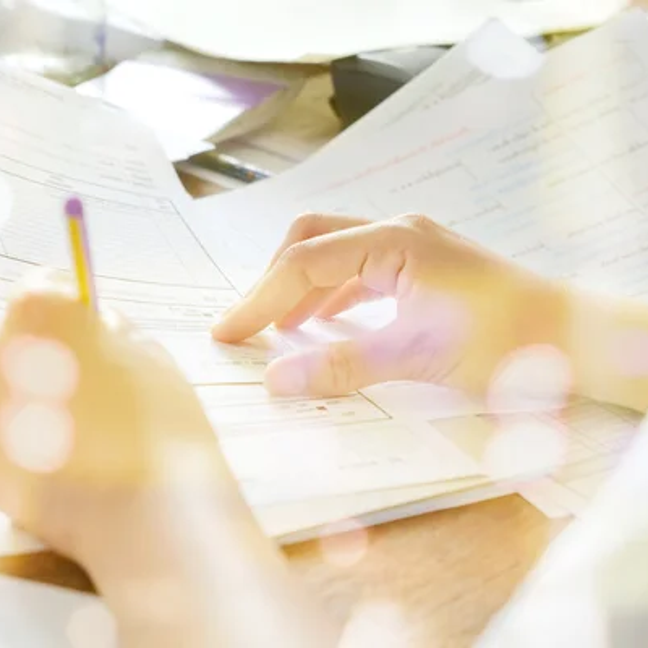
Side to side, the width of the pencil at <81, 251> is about 0.6 cm.
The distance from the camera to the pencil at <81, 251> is 56.9 cm.
